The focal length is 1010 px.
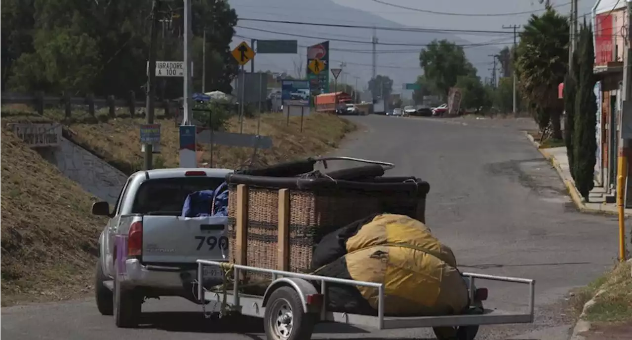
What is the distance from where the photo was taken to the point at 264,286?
374 inches

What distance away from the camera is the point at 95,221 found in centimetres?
2003

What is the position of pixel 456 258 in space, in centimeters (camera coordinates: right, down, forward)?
(280, 175, 2011)

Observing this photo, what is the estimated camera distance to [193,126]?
869 inches

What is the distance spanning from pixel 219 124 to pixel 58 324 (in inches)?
1039

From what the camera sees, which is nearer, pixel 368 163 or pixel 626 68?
pixel 368 163

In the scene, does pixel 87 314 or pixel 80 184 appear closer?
pixel 87 314

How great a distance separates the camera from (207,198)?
36.4 ft

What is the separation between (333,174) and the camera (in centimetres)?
927

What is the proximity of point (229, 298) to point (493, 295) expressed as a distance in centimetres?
554

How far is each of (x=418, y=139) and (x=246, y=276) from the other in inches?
1671

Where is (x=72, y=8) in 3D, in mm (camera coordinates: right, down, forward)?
(-15477, -10276, 64500)

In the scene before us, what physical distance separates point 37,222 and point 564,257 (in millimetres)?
9834

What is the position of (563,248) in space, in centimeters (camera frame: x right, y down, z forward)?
(513, 164, 2105)

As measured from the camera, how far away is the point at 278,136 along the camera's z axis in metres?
44.4

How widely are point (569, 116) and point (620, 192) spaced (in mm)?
17611

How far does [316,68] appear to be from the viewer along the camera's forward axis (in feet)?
160

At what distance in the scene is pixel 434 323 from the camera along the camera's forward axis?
27.0 feet

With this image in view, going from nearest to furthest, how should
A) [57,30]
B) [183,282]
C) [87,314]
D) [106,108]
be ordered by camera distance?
[183,282] < [87,314] < [106,108] < [57,30]

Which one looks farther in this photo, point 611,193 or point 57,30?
point 57,30

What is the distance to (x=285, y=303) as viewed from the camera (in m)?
8.80

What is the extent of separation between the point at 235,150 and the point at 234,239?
1092 inches

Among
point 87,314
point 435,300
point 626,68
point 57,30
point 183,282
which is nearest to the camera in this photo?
point 435,300
